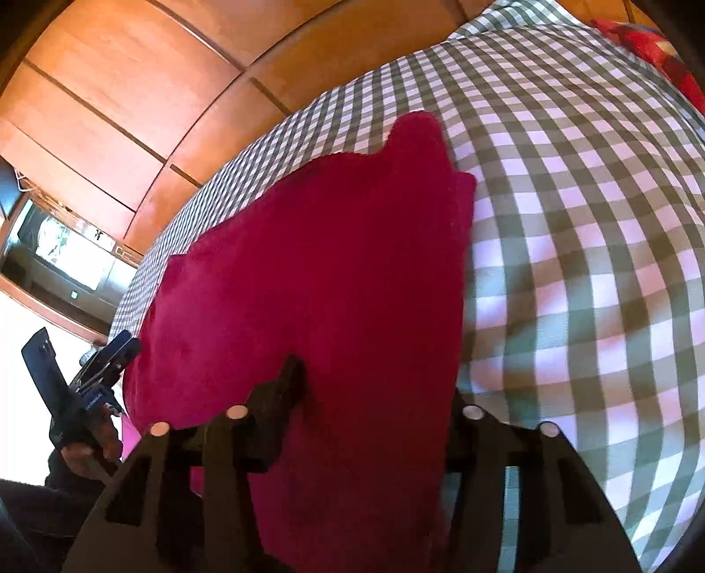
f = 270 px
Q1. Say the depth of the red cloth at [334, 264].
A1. 0.15 m.

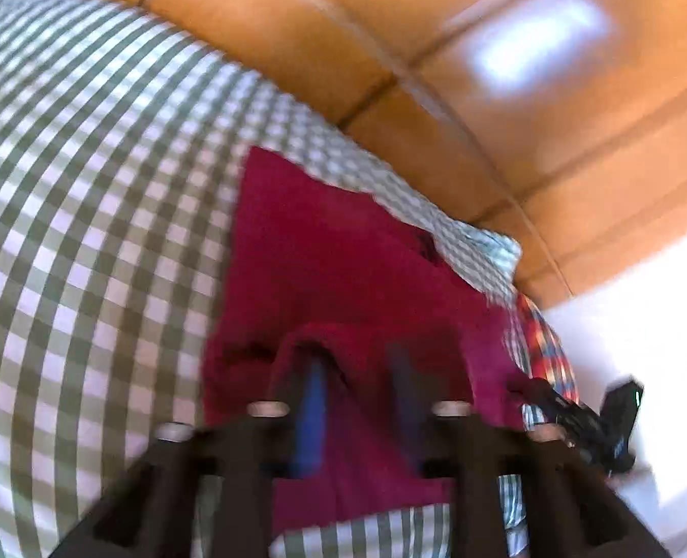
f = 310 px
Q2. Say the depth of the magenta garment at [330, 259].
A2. 0.25 m.

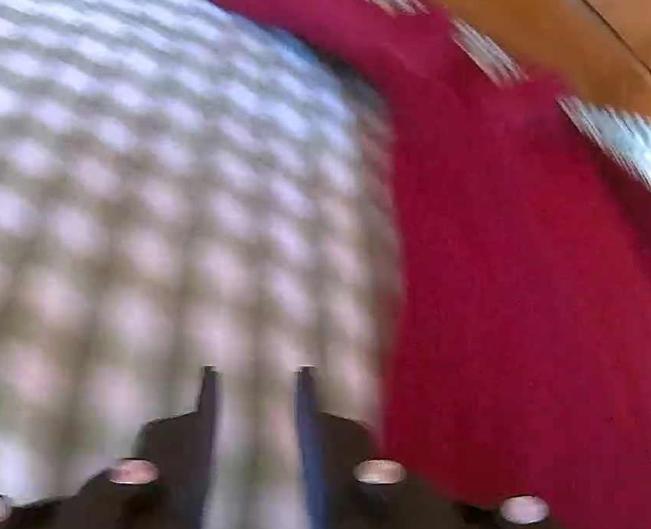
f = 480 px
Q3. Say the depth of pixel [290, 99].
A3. 0.27 m.

